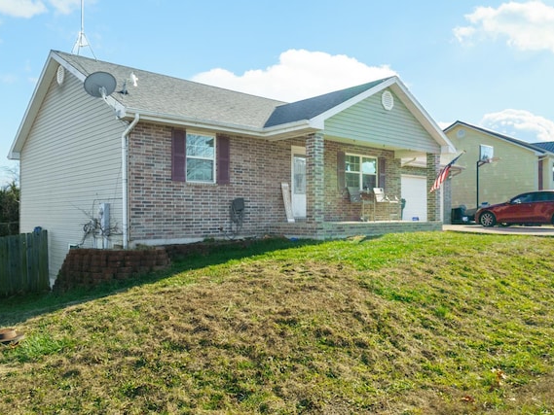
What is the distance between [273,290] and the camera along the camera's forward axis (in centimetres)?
668

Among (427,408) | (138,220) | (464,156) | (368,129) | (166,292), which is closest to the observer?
(427,408)

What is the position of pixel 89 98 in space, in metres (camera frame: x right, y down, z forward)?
(-5.02, -2.91, 12.08)

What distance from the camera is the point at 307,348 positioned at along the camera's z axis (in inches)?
205

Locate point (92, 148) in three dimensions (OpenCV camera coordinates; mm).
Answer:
(-4869, -1564, 11905)

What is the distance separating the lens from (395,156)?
16685 mm

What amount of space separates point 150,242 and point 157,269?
173cm

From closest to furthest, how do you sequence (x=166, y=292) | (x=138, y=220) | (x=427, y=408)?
1. (x=427, y=408)
2. (x=166, y=292)
3. (x=138, y=220)

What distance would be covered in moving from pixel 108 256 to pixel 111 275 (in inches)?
18.1

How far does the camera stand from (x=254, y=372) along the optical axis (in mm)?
4729

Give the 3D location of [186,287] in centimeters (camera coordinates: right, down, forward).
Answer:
(-143, 126, 715)

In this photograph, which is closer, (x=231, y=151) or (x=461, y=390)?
(x=461, y=390)

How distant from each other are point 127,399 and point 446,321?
14.4 ft

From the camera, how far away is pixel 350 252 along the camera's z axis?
918 centimetres

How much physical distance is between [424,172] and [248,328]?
59.0ft

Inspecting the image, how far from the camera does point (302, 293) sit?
6536 millimetres

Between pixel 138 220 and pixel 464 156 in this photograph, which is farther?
pixel 464 156

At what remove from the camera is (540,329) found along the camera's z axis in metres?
6.53

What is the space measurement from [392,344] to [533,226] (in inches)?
610

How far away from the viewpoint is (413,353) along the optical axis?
5.42 meters

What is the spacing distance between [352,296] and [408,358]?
1385 millimetres

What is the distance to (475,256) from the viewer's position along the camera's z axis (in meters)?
9.48

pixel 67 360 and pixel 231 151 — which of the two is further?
pixel 231 151
